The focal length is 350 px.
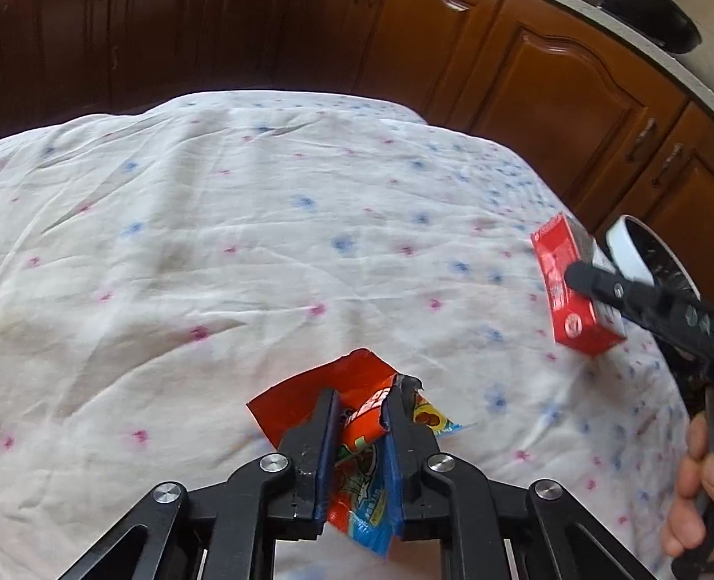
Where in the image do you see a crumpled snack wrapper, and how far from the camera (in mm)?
(358, 447), 101 mm

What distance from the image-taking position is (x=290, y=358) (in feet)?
0.503

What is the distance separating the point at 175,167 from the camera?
0.210 m

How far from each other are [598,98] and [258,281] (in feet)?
2.392

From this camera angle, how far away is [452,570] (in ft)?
0.152

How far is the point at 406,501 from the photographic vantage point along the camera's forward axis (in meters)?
0.067

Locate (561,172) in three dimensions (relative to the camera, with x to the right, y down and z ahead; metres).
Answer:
(0.441, -0.259, 0.642)

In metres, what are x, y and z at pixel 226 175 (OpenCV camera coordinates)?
(-0.088, -0.078, 0.219)

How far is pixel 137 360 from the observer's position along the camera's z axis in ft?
0.429

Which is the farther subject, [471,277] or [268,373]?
[471,277]

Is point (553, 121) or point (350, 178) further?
point (553, 121)

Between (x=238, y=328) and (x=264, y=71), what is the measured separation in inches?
59.68

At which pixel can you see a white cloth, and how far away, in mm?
[172,275], 162 mm

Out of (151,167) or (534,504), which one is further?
(151,167)

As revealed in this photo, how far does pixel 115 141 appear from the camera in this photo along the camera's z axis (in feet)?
0.709

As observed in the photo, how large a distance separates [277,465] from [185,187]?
191 millimetres

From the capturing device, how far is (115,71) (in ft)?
2.806

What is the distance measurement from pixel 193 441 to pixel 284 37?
5.038 ft

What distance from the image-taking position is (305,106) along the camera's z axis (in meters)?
0.450
